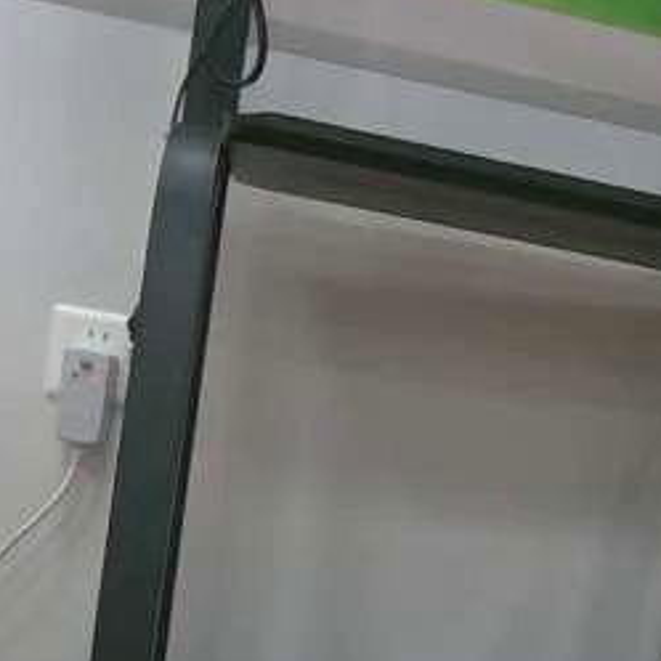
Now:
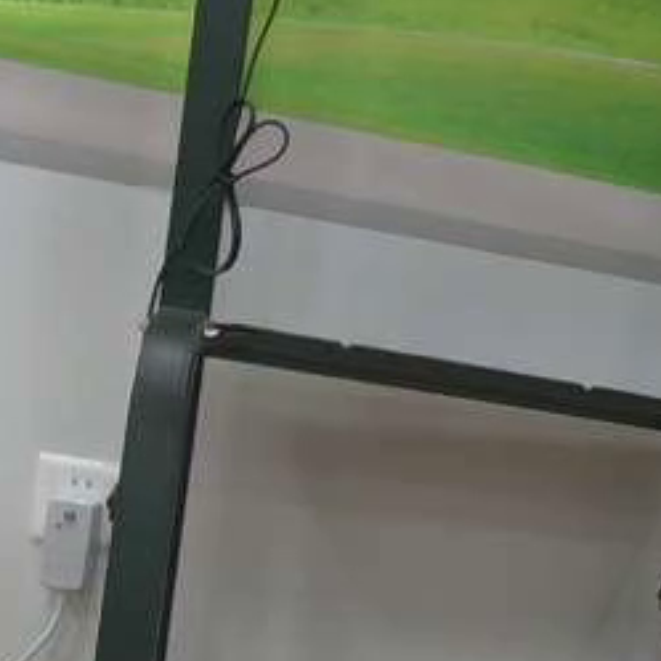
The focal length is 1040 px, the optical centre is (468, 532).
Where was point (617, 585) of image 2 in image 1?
[644, 456]
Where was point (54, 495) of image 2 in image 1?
[70, 344]
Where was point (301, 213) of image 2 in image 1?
[327, 59]
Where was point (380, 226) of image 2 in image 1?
[405, 73]
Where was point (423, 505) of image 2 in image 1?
[447, 367]
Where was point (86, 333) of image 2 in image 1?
[103, 179]
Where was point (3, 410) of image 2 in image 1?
[18, 258]
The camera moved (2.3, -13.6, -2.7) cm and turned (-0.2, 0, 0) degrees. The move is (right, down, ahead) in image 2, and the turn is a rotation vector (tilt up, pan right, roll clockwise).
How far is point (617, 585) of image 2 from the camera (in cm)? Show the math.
Match in image 1: (644, 456)
Lens distortion: small
With the camera's turn undone = (644, 456) rotated by (0.2, 0, 0) degrees = (644, 452)
Shift in y = 452 − 585 = -133 px
Pixels from centre = 452 − 532 = -80 px
Depth = (focal length × move down − pixels from centre × move ahead) ÷ shift = (1040 × (-13.6) − (-80) × (-2.7)) ÷ (-133) = (-14144 − 216) ÷ (-133) = -14360 ÷ (-133) = 108.0 cm
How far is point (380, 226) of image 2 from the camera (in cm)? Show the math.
Match in image 1: (405, 73)
Lens distortion: small
With the camera's turn undone = (405, 73) rotated by (0.2, 0, 0) degrees = (405, 69)
Shift in y = 69 − 226 = -157 px
Pixels from centre = 69 − 532 = -463 px
Depth = (focal length × move down − pixels from centre × move ahead) ÷ shift = (1040 × (-13.6) − (-463) × (-2.7)) ÷ (-157) = (-14144 − 1250.1) ÷ (-157) = -15394.1 ÷ (-157) = 98.1 cm
